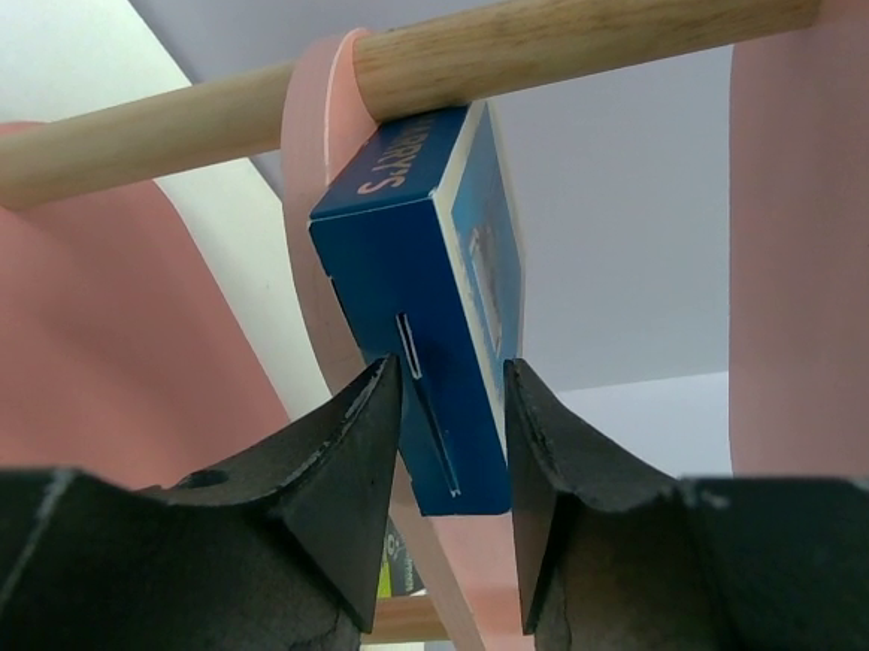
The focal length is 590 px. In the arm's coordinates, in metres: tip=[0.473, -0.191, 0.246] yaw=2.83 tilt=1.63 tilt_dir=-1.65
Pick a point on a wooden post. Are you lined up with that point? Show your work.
Wooden post: pixel (523, 39)
Spot straight below the gripper: left of the picture
Offset right in the picture ≈ -0.050 m (as if seen from straight overhead; perspective puts the point's pixel right of the landing spot)
Offset up in the picture ≈ 0.094 m
Picture right, in the arm's axes = (cos(yaw), sin(yaw)) = (cos(2.83), sin(2.83)) = (-0.952, 0.307)
Picture up, in the arm's axes = (-sin(yaw), cos(yaw)) = (-0.307, -0.952)
Move = offset right × picture right + offset up × picture up = -0.050 × (-0.952, 0.307) + 0.094 × (-0.307, -0.952) = (0.019, -0.105) m
Target = tip + move = (0.473, -0.191) + (0.019, -0.105) = (0.492, -0.296) m
Distance to move = √(0.019² + (-0.105)²) = 0.107 m
Lined up (within 0.02 m)? 0.107 ≥ 0.02, so no
